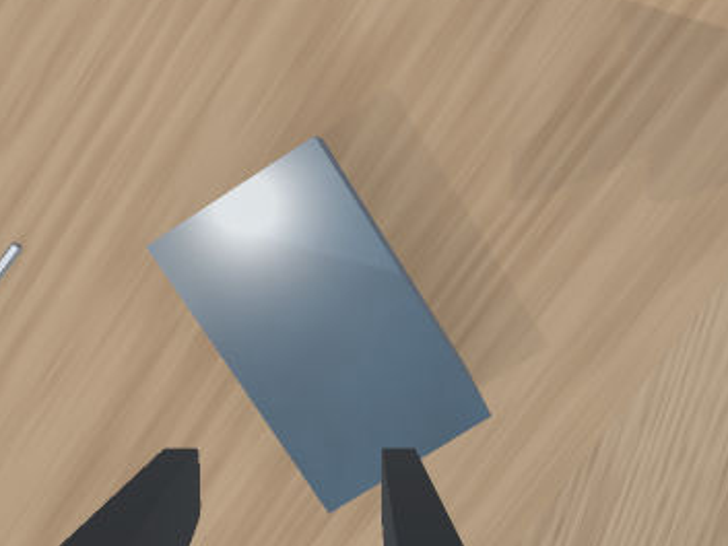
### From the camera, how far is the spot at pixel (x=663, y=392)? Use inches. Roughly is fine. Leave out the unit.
13

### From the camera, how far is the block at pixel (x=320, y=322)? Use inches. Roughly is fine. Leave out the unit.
11

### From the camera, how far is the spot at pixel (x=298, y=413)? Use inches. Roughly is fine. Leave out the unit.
11

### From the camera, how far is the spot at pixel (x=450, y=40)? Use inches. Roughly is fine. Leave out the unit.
13

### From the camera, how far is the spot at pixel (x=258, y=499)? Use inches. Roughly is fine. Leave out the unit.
14

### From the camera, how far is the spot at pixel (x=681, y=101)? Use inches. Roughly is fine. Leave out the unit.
13

